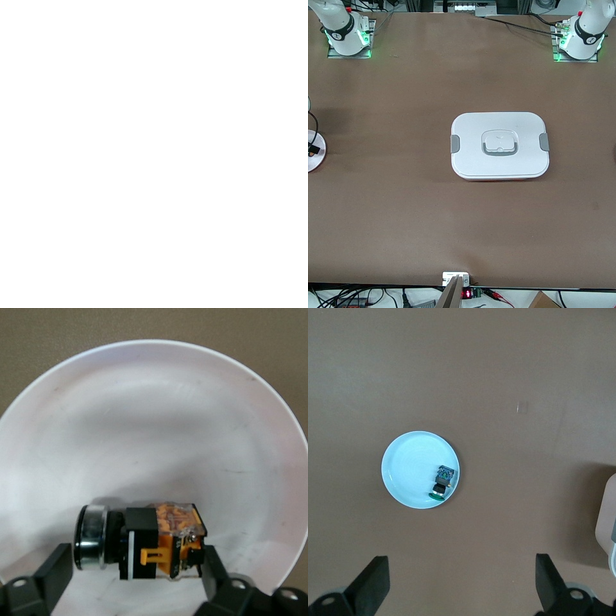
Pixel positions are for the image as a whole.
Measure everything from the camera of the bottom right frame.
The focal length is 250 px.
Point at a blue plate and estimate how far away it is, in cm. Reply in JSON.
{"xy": [403, 478], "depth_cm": 60.2}
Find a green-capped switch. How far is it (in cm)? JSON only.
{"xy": [442, 482], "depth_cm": 57.4}
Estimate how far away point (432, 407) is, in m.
0.582
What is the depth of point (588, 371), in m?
0.562
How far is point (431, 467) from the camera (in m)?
0.598
